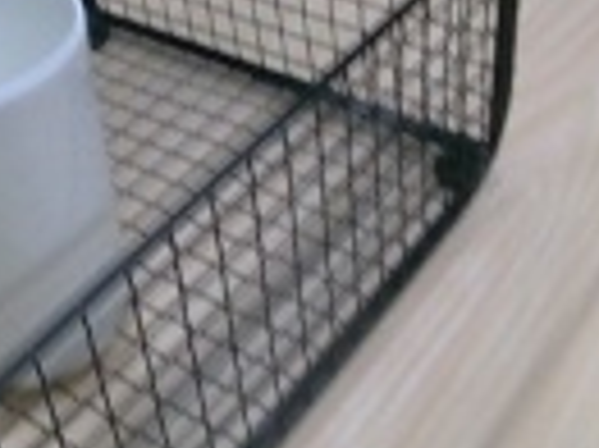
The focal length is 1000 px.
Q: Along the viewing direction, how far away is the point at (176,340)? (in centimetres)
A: Approximately 31.1 cm.
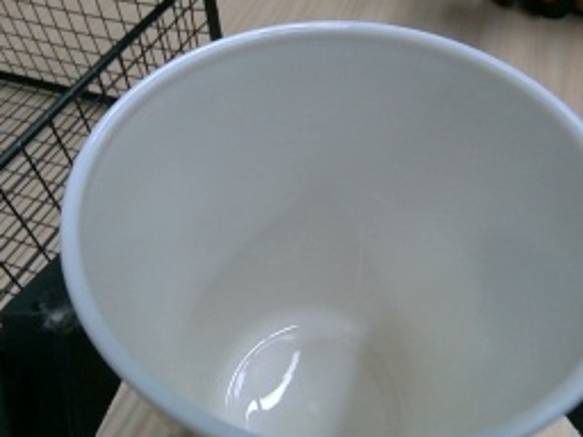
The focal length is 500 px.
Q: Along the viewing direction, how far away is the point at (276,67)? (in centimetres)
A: Approximately 8.0 cm.
